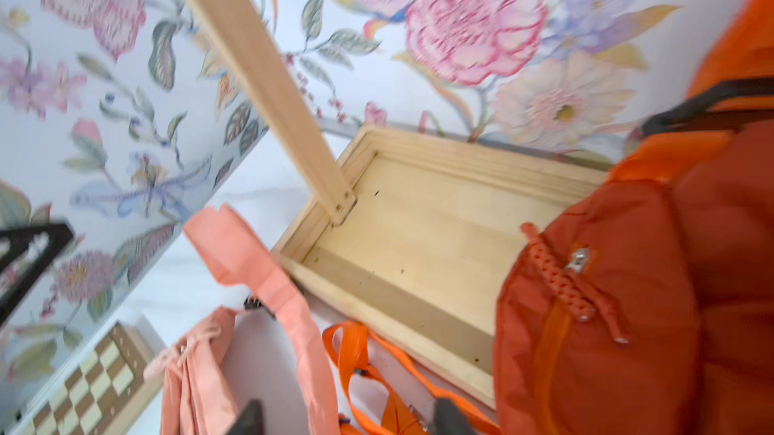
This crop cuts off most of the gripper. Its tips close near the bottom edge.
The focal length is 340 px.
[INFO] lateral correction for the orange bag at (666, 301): Right
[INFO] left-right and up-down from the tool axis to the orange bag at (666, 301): Right by 21.1 centimeters, down by 5.8 centimeters
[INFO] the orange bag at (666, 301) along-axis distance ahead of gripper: 12.3 centimeters
